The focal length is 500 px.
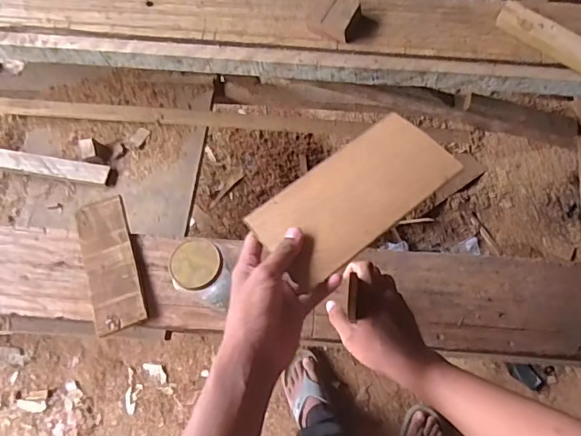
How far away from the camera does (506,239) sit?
4.539 ft

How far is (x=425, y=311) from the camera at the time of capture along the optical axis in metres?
0.710

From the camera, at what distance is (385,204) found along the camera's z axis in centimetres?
51.0

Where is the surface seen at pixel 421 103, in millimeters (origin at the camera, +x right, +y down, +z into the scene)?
(272, -235, 995)

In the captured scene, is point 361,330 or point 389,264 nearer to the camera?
point 361,330

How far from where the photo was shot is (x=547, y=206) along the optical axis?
1390 mm

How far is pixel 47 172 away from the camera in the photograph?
1138 mm

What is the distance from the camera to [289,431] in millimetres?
1338

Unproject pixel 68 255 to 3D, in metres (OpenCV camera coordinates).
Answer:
(-0.341, 0.057, 0.817)

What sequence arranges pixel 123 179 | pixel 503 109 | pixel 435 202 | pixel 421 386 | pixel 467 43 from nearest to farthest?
pixel 421 386 < pixel 467 43 < pixel 503 109 < pixel 123 179 < pixel 435 202

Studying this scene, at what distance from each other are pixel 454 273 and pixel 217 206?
929 millimetres

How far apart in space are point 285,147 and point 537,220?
78.1cm

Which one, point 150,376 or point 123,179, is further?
point 150,376

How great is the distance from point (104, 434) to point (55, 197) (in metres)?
0.668

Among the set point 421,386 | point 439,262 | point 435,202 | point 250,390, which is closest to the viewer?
point 250,390

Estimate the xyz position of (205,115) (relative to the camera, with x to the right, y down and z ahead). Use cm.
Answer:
(-19.0, -23.5, 115.5)

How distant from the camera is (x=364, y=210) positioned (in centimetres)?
51.0

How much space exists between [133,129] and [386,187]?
2.639 ft

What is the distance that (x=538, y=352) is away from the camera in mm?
677

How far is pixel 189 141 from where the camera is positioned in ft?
3.730

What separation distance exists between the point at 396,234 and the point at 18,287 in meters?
0.931

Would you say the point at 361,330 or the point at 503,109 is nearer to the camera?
the point at 361,330

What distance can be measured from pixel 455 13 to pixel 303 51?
11.05 inches
